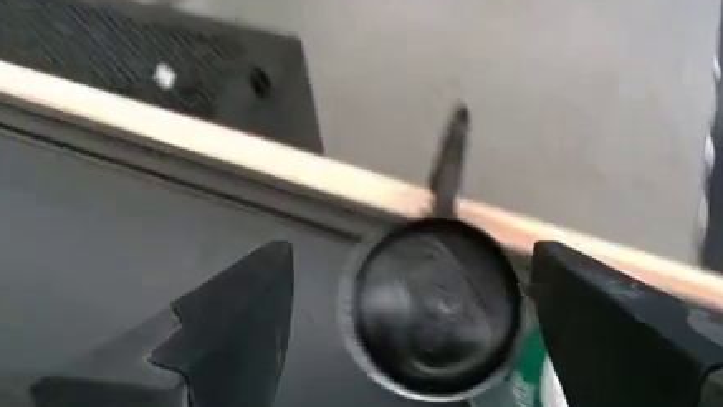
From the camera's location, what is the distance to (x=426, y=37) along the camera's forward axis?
126.2 cm

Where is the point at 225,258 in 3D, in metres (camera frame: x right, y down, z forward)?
(-0.080, 0.032, 0.318)

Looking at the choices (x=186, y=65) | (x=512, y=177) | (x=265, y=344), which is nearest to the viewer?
(x=265, y=344)

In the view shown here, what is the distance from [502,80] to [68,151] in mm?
1045

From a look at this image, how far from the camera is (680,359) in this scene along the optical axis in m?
0.063

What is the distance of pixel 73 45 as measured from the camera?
2.199ft

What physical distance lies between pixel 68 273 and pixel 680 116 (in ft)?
4.100

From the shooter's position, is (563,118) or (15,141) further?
(563,118)

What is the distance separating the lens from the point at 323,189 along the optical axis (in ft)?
1.016

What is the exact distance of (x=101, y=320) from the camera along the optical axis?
0.310m

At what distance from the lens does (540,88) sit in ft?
3.953

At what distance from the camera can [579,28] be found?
1252mm

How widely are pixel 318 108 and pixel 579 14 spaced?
67.4 centimetres

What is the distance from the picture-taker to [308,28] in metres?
1.287

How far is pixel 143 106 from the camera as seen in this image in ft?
1.109

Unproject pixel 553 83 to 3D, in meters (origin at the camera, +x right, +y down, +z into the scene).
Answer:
(0.440, -0.276, 1.208)

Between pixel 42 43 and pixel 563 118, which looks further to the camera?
pixel 563 118

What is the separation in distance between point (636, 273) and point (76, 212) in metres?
0.331

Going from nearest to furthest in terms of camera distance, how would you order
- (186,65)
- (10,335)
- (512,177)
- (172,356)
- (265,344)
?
1. (172,356)
2. (265,344)
3. (10,335)
4. (186,65)
5. (512,177)

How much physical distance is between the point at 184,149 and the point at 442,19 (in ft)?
3.562

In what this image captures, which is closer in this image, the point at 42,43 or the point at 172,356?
the point at 172,356

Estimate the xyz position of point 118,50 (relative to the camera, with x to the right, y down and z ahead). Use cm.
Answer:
(-30.7, -19.3, 66.2)

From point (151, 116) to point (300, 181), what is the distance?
0.107 meters
